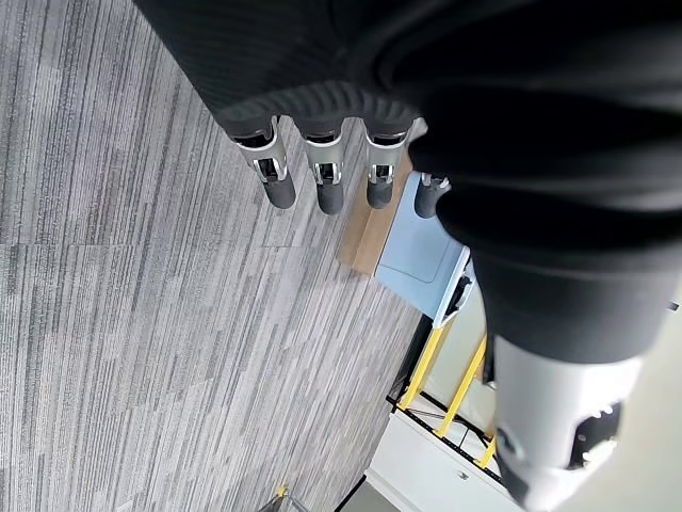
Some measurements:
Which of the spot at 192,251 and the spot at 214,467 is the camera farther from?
The spot at 214,467.

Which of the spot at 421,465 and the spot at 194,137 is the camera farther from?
The spot at 421,465.

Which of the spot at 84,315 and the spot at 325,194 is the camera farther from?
The spot at 84,315.

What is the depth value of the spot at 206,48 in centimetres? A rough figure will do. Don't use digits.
Seven centimetres.

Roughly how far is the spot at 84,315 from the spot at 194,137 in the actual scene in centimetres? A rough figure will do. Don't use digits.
Thirty-seven centimetres.

